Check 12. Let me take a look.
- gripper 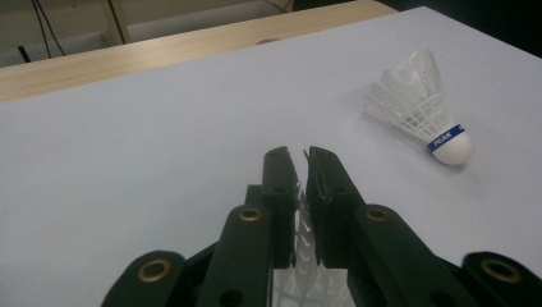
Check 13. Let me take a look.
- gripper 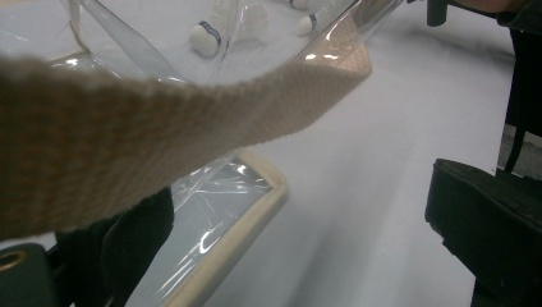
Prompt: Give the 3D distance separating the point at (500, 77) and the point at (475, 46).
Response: 82 mm.

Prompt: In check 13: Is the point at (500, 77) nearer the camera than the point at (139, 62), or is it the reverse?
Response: The point at (139, 62).

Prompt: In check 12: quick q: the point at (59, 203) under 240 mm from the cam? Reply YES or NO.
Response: YES.

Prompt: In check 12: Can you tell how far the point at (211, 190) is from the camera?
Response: 176 mm.

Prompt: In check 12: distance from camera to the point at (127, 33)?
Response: 1184 mm.

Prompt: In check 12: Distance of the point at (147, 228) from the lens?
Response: 156 mm.

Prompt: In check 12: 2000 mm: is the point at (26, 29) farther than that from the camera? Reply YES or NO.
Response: NO.

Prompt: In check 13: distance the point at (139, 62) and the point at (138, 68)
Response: 12 mm.

